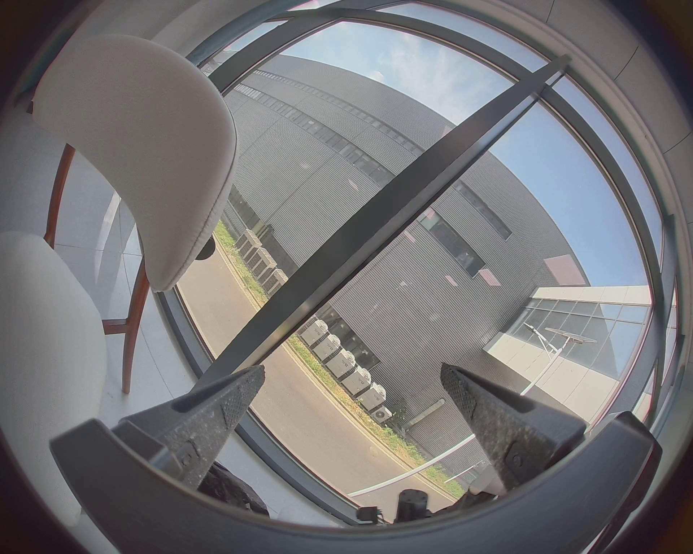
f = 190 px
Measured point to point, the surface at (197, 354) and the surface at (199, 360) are 2.9 centimeters apart.
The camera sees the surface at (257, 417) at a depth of 60.4 centimeters.
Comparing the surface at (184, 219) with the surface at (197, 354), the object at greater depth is the surface at (197, 354).
